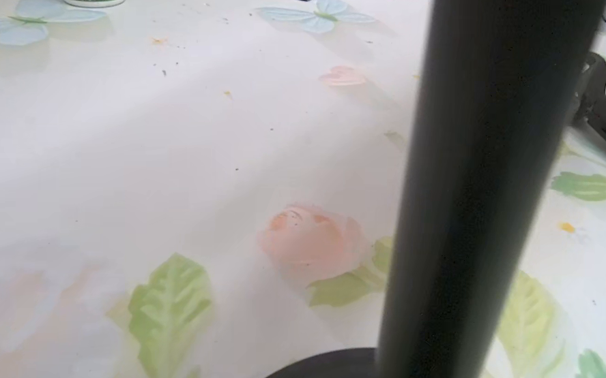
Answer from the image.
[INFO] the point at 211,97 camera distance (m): 0.32
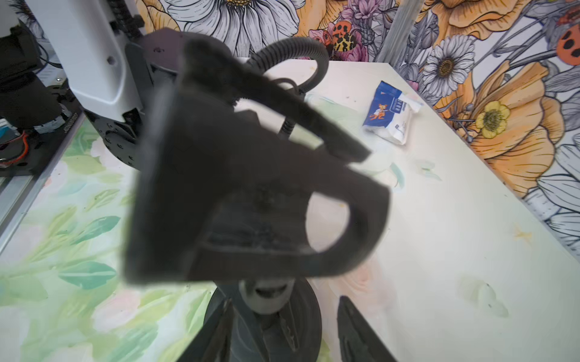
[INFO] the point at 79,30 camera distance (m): 0.14
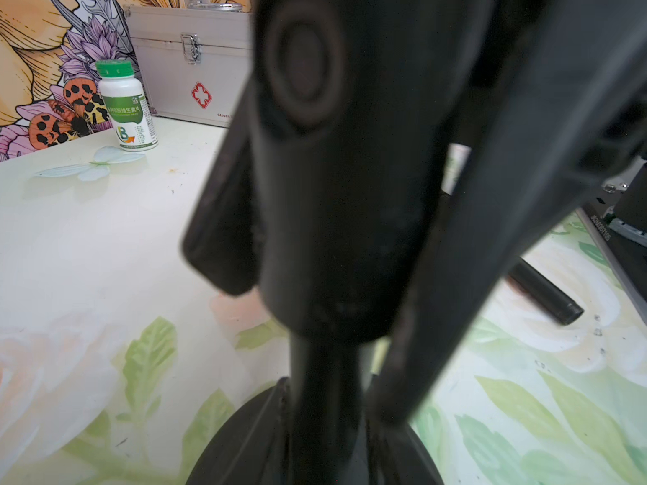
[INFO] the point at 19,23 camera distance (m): 0.39
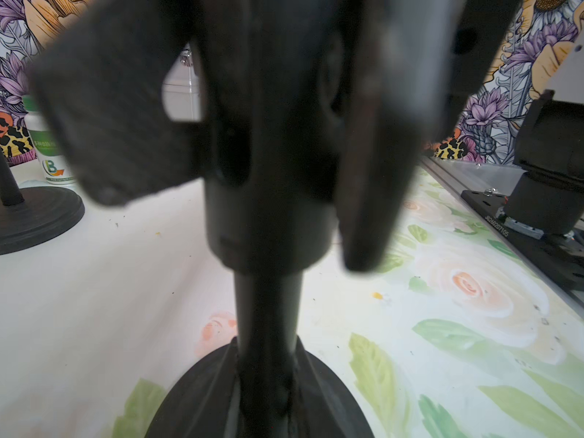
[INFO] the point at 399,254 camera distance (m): 0.28
